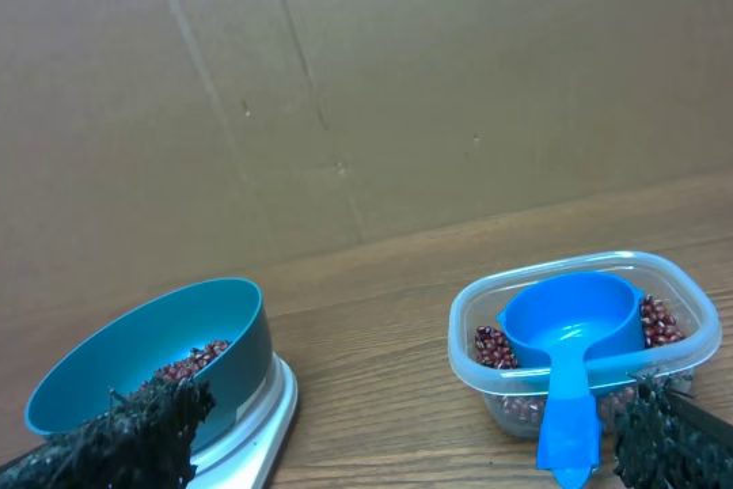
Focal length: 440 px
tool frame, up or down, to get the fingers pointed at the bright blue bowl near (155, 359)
Move the gripper down.
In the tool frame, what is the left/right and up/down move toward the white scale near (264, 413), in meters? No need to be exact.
It's 0.12 meters to the left and 0.18 meters down.
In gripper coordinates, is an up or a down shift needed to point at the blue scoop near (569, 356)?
For pointing at the blue scoop near (569, 356), the required vertical shift in the gripper frame is down.
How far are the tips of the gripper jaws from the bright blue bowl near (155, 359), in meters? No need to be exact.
Estimated at 0.39 meters.
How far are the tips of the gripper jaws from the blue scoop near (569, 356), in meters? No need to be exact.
Estimated at 0.17 meters.
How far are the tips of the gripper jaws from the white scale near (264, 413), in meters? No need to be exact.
Estimated at 0.28 meters.
